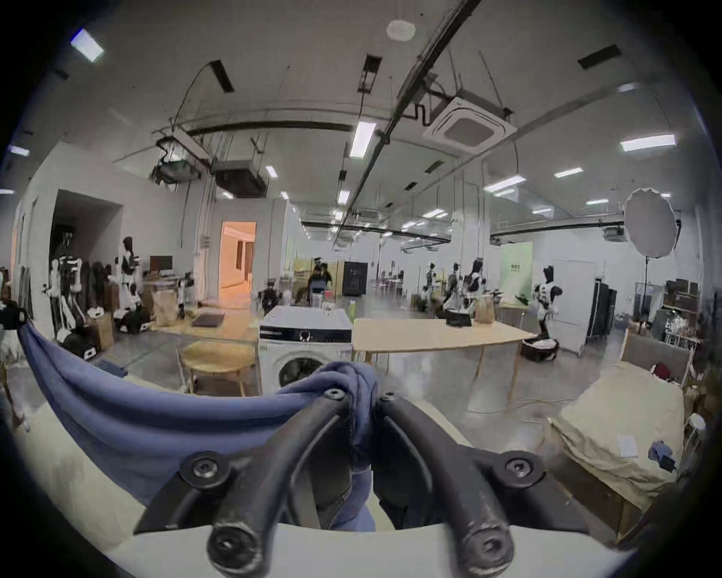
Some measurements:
how far past pixel x=491, y=137 is pixel x=322, y=251, depth-wise
(in m) Tell me briefly.
Pixel x=322, y=251 is farther from the camera than pixel x=491, y=137 by 5.66 meters.
how far past pixel x=428, y=326 is pixel x=220, y=189, depth-wise
(in m) Tell me briefly.
Pixel x=220, y=189 is farther from the camera than pixel x=428, y=326 by 3.25 meters.
how far past pixel x=410, y=392 is pixel x=266, y=122, depth-wise
(in m) Tell me briefly.
Pixel x=266, y=122 is farther from the camera than pixel x=410, y=392 by 0.75 meters.
Can you tell if pixel x=319, y=352 is more than 0.62 meters away from the camera?
yep
In three-dimensional space, how far apart are pixel x=410, y=392 and pixel x=428, y=326 in m? Tell me briefly.
Measured in 3D, the distance from pixel x=410, y=392 to pixel x=428, y=326 is 0.80 meters.
